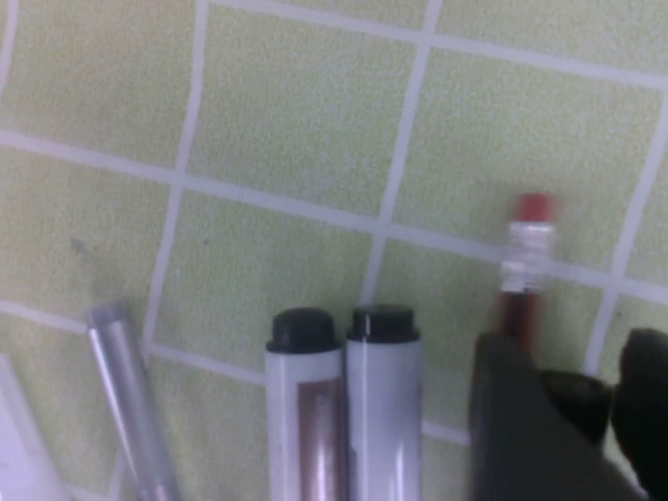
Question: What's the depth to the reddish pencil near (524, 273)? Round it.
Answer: about 13 centimetres

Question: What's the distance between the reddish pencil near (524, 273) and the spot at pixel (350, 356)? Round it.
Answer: about 4 centimetres

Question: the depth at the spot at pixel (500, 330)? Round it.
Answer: about 13 centimetres

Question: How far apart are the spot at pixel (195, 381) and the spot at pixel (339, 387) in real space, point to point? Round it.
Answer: about 4 centimetres

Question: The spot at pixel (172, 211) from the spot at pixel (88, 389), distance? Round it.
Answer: about 5 centimetres

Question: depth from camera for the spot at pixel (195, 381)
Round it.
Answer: about 15 centimetres

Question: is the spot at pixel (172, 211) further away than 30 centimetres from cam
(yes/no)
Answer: no

